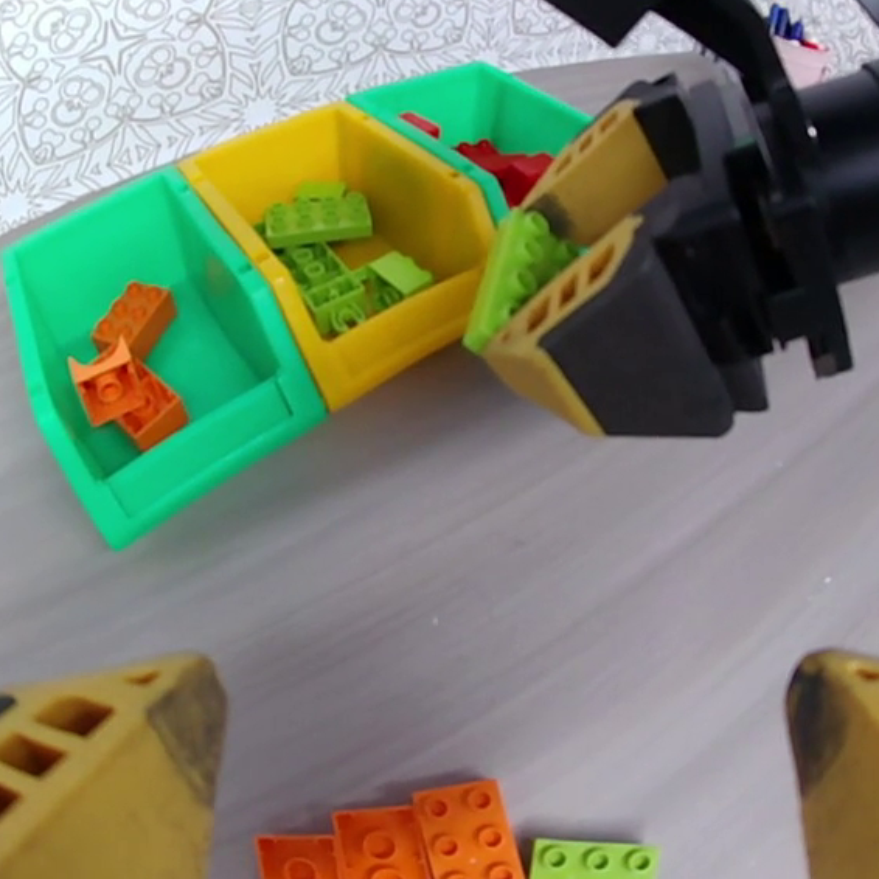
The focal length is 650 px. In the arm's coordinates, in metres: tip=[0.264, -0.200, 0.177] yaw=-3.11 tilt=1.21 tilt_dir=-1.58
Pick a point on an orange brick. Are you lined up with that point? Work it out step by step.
Orange brick: pixel (465, 826)
Where the gripper would land if lowered vertically: (455, 792)
Gap right in the image ~ 0.004 m
Gap up in the image ~ -0.014 m
Image right, in the arm's axes = (cos(yaw), sin(yaw)) = (cos(-3.11), sin(-3.11)) = (-1.000, -0.032)
Image up, in the arm's axes = (-sin(yaw), cos(yaw)) = (0.032, -1.000)
Move = gap right * image right + gap up * image up = 0.004 * (-1.000, -0.032) + (-0.014) * (0.032, -1.000) = (-0.004, 0.014) m
Target = tip + move = (0.264, -0.200) + (-0.004, 0.014) = (0.260, -0.186) m
Length of the move = sqrt((-0.004)**2 + 0.014**2) = 0.015 m
Lined up (within 0.02 m)? 0.015 < 0.02, so yes
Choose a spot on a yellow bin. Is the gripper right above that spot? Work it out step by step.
Yellow bin: pixel (430, 213)
Where the gripper would land if lowered vertically: (455, 792)
Gap right in the image ~ -0.025 m
Gap up in the image ~ 0.287 m
Image right, in the arm's axes = (cos(yaw), sin(yaw)) = (cos(-3.11), sin(-3.11)) = (-1.000, -0.032)
Image up, in the arm's axes = (-sin(yaw), cos(yaw)) = (0.032, -1.000)
Move = gap right * image right + gap up * image up = -0.025 * (-1.000, -0.032) + 0.287 * (0.032, -1.000) = (0.034, -0.286) m
Target = tip + move = (0.264, -0.200) + (0.034, -0.286) = (0.298, -0.486) m
Length of the move = sqrt(0.034**2 + (-0.286)**2) = 0.288 m
Lined up (within 0.02 m)? 0.288 >= 0.02, so no
